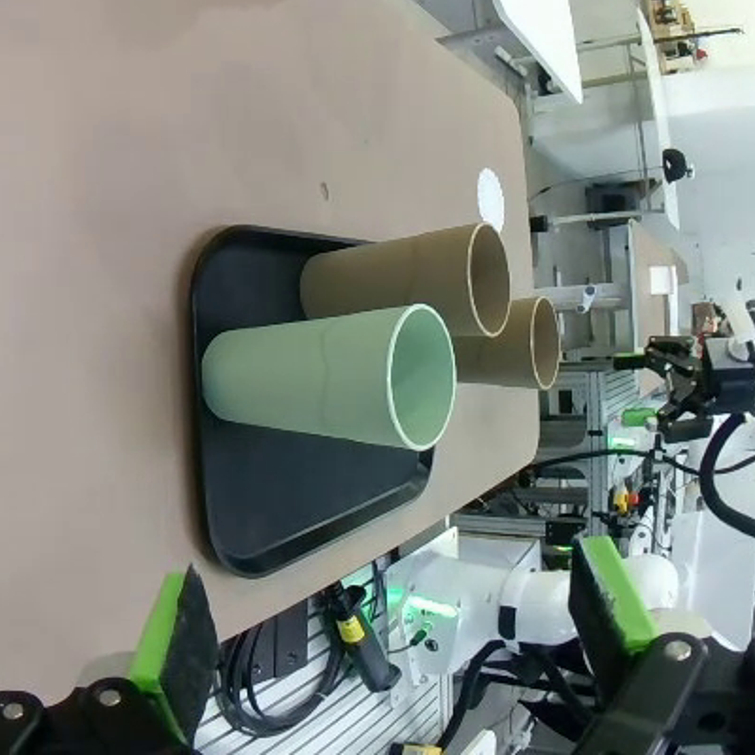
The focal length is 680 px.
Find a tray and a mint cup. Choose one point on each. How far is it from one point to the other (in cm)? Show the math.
Tray: pixel (285, 491), depth ≈ 53.4 cm
Mint cup: pixel (369, 376), depth ≈ 37.6 cm
Gap across the image ≈ 12.9 cm
Depth gap = 53.4 - 37.6 = 15.8 cm
Total distance = sqrt(gap across the image^2 + depth gap^2) = sqrt(12.9^2 + 15.8^2) = 20.4 cm
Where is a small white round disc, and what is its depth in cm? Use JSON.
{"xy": [491, 202], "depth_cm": 95.4}
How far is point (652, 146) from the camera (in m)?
3.792
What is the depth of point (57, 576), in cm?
35.2
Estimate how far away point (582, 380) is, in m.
2.547
